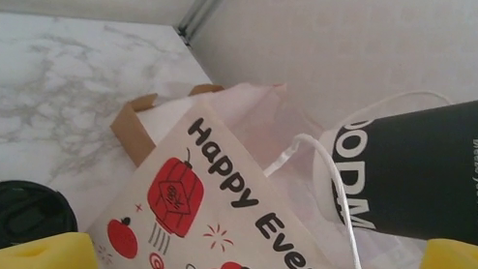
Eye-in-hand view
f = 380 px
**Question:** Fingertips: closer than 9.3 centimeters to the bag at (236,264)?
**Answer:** no

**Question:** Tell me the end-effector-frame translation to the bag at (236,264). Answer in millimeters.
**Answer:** left: 16 millimeters, down: 130 millimeters, forward: 113 millimeters

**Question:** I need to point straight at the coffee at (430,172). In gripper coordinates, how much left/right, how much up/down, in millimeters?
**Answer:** right: 83 millimeters, down: 33 millimeters

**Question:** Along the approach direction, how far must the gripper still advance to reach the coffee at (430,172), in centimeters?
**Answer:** 8.5 centimeters

